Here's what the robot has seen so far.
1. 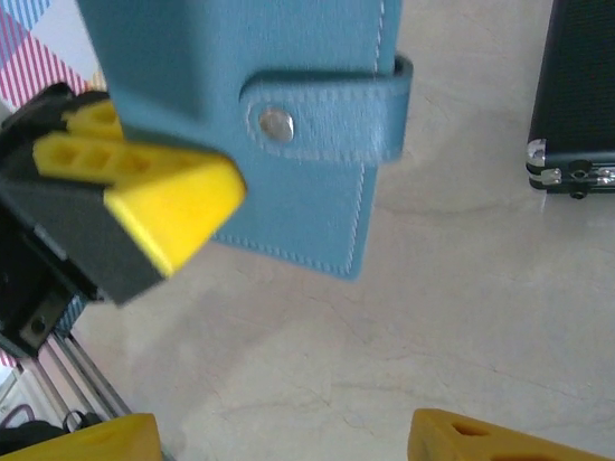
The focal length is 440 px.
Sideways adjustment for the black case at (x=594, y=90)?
Right by 9.6 in.
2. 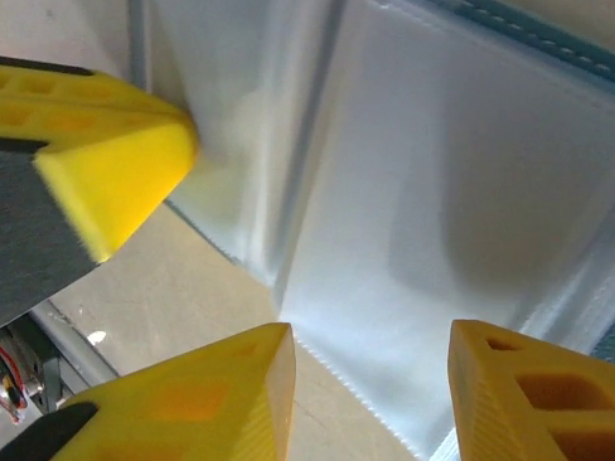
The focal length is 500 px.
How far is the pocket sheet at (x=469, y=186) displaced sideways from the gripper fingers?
Right by 0.8 in.
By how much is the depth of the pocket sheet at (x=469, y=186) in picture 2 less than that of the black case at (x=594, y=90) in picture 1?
9.5 in.
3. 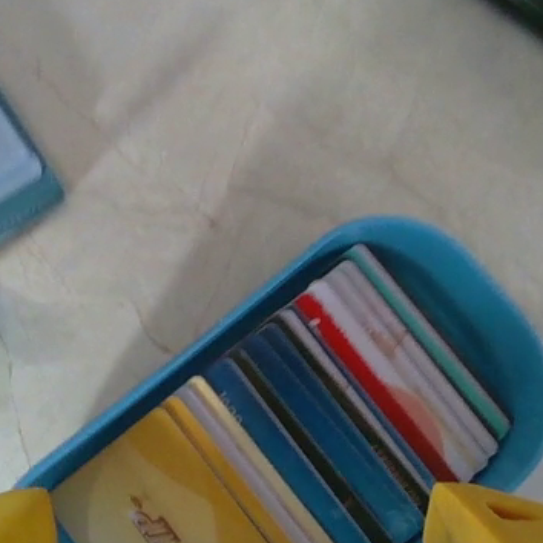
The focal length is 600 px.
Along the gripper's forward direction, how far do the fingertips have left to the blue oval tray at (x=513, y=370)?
About 4.4 in.
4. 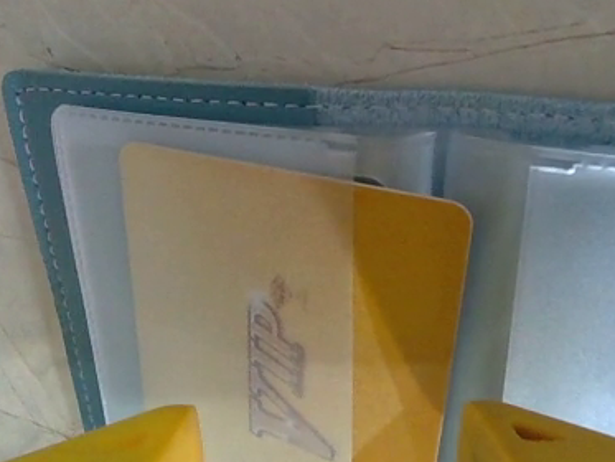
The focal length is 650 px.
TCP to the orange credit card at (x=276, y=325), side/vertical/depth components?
Left by 0.3 in / up by 0.4 in / forward by 0.6 in.
